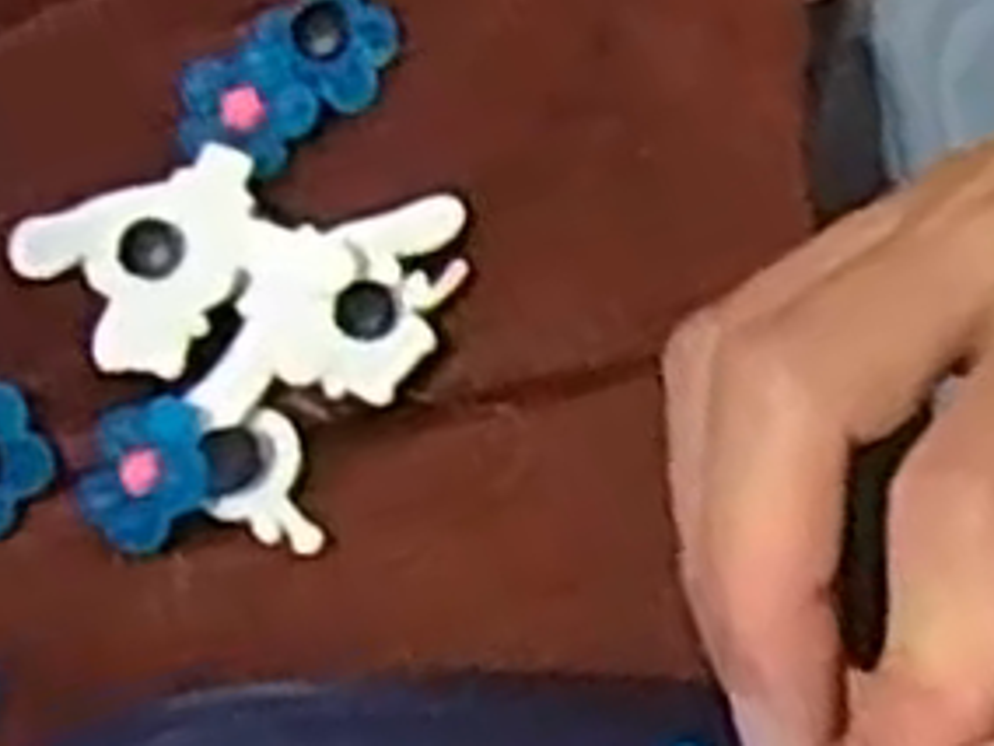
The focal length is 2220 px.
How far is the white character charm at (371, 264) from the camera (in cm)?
37.8
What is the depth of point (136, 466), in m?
0.36
